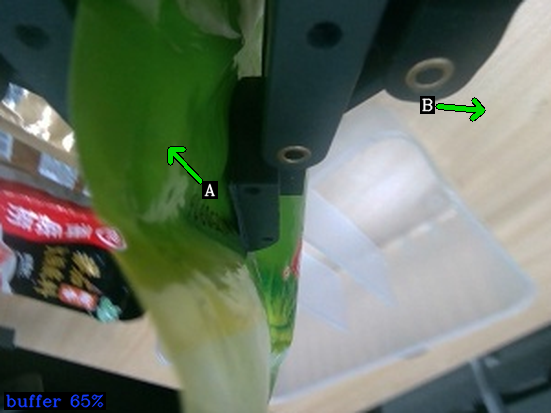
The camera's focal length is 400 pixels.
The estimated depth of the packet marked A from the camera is 6.3cm.
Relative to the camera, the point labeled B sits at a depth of 25.8cm.
